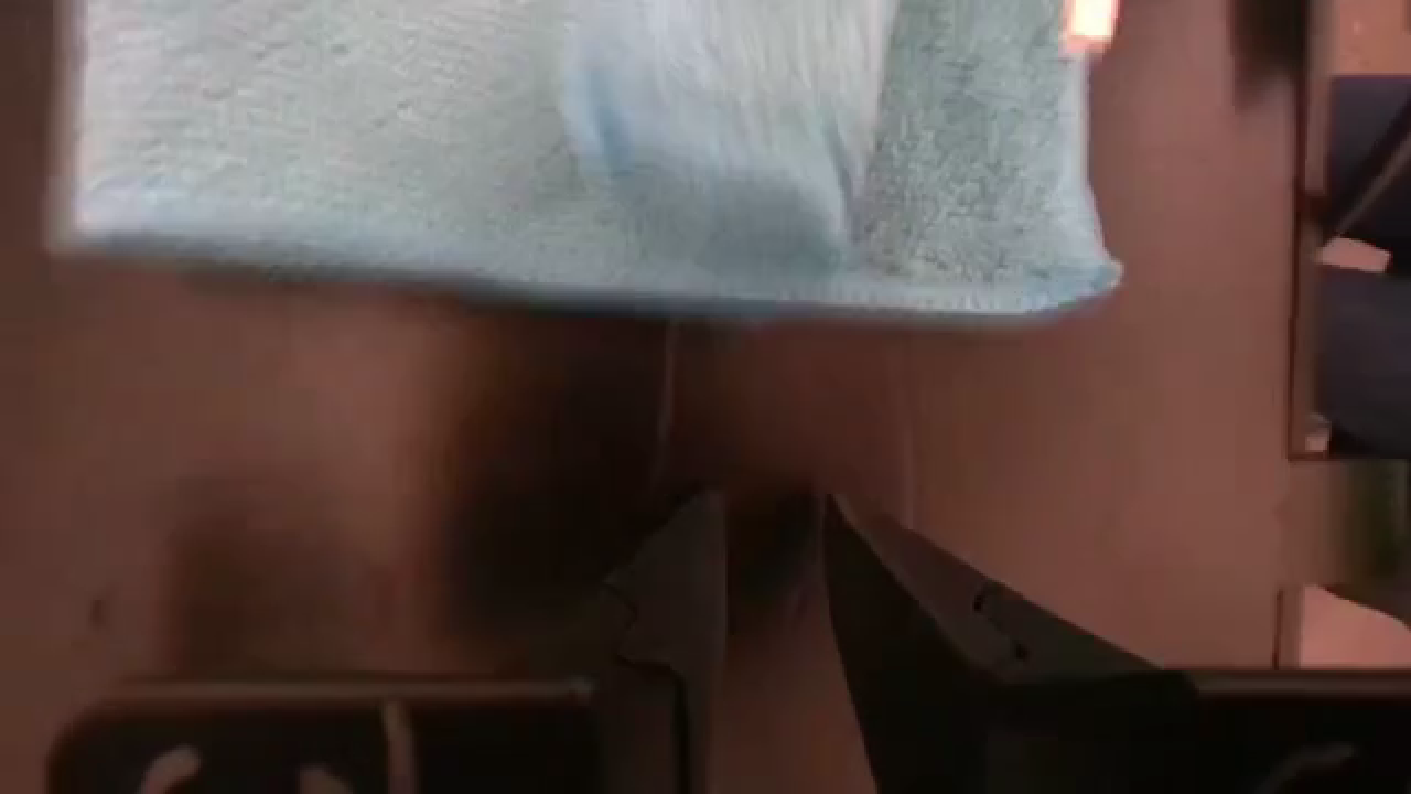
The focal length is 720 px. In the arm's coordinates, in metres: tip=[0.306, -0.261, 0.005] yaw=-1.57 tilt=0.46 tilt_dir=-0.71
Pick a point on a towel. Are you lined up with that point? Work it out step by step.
Towel: at (576, 133)
Where the gripper would land: (771, 526)
Gap right in the image ≈ -0.030 m
Gap up in the image ≈ 0.057 m
Image right, in the arm's axes = (cos(yaw), sin(yaw)) = (cos(-1.57), sin(-1.57)) = (0.001, -1.000)
Image up, in the arm's axes = (-sin(yaw), cos(yaw)) = (1.000, 0.001)
Move = gap right × image right + gap up × image up = -0.030 × (0.001, -1.000) + 0.057 × (1.000, 0.001) = (0.057, 0.030) m
Target = tip + move = (0.306, -0.261) + (0.057, 0.030) = (0.363, -0.231) m
Distance to move = √(0.057² + 0.030²) = 0.064 m
Lined up (within 0.02 m)? 0.064 ≥ 0.02, so no
